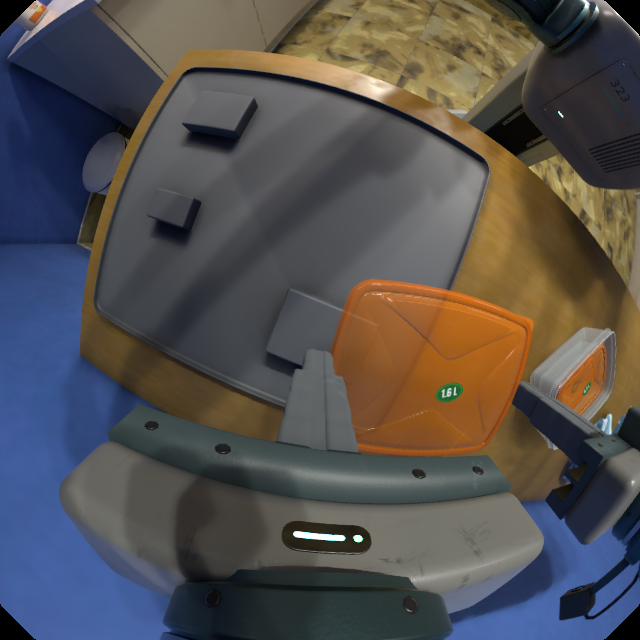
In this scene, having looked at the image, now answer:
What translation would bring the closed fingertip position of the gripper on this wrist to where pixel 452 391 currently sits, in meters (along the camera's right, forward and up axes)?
(0.120, -0.003, -0.028)

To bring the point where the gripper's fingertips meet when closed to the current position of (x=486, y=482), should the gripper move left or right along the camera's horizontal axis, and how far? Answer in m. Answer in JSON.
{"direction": "right", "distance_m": 0.057}

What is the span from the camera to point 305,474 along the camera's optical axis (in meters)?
0.06

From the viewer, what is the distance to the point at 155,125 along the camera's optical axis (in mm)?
241

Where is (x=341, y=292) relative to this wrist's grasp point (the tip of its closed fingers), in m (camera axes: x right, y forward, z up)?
(0.027, 0.081, 0.066)

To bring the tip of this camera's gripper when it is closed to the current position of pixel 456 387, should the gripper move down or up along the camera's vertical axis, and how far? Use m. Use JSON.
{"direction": "down", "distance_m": 0.024}

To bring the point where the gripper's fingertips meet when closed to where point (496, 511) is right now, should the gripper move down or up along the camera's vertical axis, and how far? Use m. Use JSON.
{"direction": "down", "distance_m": 0.018}

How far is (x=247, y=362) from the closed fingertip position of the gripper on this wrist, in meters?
0.13

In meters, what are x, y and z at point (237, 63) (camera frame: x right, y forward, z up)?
(-0.119, 0.225, 0.369)

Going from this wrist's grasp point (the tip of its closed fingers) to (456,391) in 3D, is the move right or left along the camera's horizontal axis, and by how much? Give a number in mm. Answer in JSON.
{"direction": "right", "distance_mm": 125}

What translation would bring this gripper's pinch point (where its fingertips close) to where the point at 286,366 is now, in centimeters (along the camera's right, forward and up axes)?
(-3.8, 10.0, -2.0)

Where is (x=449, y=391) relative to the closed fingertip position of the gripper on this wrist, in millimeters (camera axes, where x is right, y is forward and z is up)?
(117, -3, -28)

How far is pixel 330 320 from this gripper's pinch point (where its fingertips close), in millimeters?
73

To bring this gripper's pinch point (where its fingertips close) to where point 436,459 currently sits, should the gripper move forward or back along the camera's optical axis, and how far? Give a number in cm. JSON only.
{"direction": "back", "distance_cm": 13.3}

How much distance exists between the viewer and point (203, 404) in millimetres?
324

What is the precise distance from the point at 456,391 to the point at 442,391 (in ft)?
0.05

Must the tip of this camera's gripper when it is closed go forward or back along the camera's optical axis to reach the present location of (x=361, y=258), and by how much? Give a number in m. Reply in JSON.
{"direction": "forward", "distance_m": 0.073}

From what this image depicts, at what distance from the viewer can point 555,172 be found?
865 millimetres
